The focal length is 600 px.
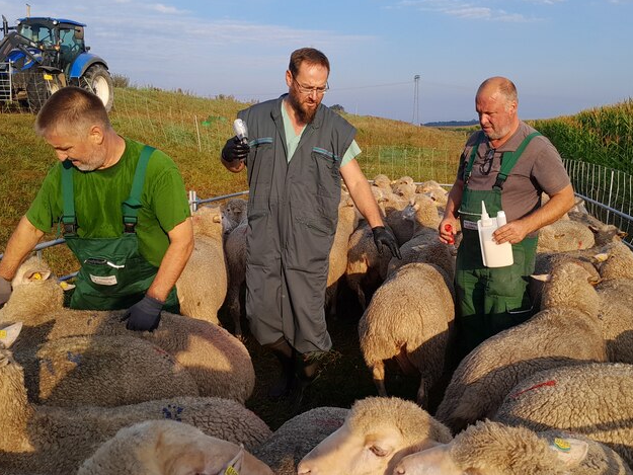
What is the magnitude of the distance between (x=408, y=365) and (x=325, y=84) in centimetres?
241

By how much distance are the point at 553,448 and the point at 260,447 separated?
1.34 metres

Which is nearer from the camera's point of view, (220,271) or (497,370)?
(497,370)

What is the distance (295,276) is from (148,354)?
1337 millimetres

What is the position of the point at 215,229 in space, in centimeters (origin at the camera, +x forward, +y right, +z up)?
(719, -120, 9)

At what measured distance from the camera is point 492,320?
4577 mm

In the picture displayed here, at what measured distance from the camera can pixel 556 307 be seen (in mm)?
4283

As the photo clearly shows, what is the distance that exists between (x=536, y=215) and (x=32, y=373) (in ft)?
10.9

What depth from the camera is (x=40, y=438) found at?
8.87ft

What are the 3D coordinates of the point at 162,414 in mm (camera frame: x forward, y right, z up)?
(2889, -736, -850)

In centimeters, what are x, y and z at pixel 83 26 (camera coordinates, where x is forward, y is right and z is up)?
(2021, -763, 691)

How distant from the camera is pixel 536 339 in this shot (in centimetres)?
382

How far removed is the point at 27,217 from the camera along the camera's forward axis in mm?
3665

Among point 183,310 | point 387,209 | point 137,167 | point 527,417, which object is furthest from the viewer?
point 387,209

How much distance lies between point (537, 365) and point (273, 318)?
1.96 meters

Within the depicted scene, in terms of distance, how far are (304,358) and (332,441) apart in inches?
90.3

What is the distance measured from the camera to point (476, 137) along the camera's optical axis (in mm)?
4861

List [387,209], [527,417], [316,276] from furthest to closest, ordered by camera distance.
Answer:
[387,209]
[316,276]
[527,417]

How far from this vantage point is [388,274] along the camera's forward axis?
21.4ft

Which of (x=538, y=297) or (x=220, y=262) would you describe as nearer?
(x=538, y=297)

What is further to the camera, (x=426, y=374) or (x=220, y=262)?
(x=220, y=262)

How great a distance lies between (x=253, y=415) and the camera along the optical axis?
3.16 m

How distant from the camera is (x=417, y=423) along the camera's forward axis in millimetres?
2603
